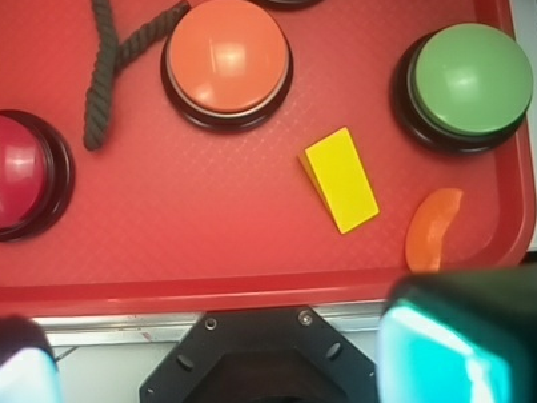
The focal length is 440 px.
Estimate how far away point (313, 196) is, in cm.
28.9
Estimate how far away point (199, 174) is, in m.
0.29
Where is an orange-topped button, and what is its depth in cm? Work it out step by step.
Location: (227, 55)
Edge pixels: (165, 59), (291, 65)
Apparent size = sqrt((291 - 165)^2 + (65 - 59)^2) = 126 px
Actual size: about 7.5 cm
Depth = focal length * actual size / apparent size = 440 * 7.5 / 126 = 26.2 cm
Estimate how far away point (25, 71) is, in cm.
28.9
